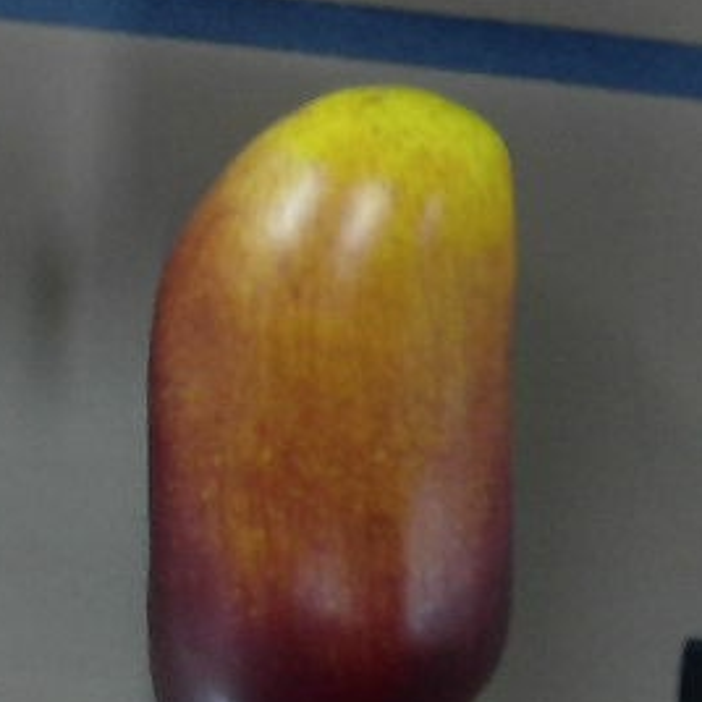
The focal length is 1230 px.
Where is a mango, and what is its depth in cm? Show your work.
Location: (336, 451)
Opposite edges: (151, 439), (509, 448)
Apparent span = sqrt((509 - 151)^2 + (448 - 439)^2) = 358 px
True span ≈ 5.5 cm
Depth = focal length * true span / apparent span = 1230 * 5.5 / 358 = 18.9 cm
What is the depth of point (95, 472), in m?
0.236
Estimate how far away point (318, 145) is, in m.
0.180
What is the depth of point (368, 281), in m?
0.173
